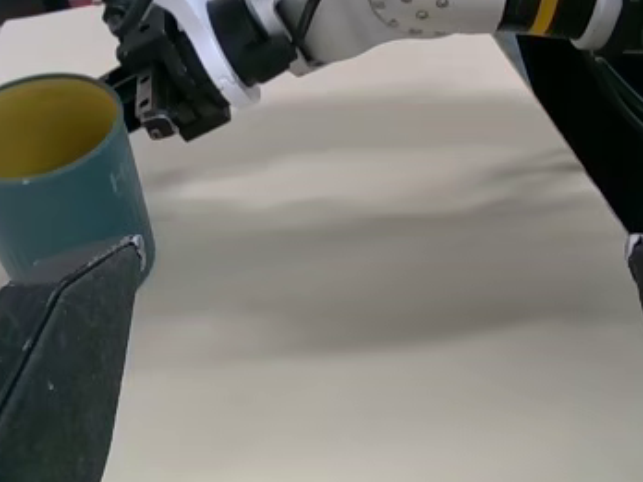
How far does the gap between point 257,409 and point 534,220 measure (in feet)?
0.58

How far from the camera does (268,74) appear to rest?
37.5 centimetres

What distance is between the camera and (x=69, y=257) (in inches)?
3.53

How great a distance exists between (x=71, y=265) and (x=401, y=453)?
0.761 feet

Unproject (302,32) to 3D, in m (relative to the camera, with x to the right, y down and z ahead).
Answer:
(-0.009, -0.103, 0.356)

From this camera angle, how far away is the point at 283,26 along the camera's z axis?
1.182 feet

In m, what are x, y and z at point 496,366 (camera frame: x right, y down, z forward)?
(0.076, 0.055, 0.319)

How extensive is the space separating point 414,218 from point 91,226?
167 mm

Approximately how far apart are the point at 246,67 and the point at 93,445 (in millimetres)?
305

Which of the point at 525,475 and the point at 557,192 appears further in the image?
the point at 557,192

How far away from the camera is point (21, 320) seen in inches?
2.87

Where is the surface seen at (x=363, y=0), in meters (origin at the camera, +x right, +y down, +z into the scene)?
(0.020, -0.114, 0.342)

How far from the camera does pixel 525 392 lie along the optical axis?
0.31m

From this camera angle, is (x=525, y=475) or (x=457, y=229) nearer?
(x=525, y=475)

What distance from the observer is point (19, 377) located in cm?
6.6

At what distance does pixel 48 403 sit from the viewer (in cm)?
7.1

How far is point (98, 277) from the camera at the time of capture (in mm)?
88

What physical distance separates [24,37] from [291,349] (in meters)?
0.46

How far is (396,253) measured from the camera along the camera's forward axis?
37.6 cm

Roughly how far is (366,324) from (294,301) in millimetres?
39
